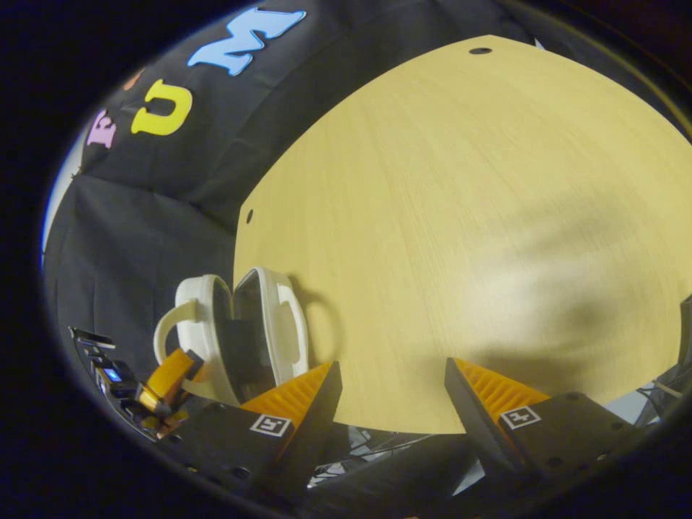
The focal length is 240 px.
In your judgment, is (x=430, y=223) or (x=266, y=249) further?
(x=266, y=249)

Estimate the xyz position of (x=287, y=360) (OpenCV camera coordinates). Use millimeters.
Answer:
(-94, 168, 322)

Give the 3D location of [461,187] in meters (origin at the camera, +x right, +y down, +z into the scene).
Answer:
(0.130, -0.099, 0.241)

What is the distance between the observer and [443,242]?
0.803ft

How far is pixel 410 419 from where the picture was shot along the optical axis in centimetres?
20.8

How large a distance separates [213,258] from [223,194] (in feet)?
1.419

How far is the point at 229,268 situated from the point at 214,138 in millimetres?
781

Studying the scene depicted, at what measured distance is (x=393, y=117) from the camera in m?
0.359

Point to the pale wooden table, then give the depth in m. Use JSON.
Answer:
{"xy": [488, 216], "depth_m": 0.210}

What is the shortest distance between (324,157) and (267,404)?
0.525 m

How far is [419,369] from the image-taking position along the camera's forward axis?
0.222 metres

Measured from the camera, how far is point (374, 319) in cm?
28.5

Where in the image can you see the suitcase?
[243, 335]

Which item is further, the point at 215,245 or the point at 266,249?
the point at 215,245

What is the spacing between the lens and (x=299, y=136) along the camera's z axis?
2.392 feet

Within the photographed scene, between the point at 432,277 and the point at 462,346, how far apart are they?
0.089 metres

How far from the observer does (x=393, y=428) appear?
0.722 feet

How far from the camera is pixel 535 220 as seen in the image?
0.555 ft

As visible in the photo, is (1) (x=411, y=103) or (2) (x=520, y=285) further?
(1) (x=411, y=103)
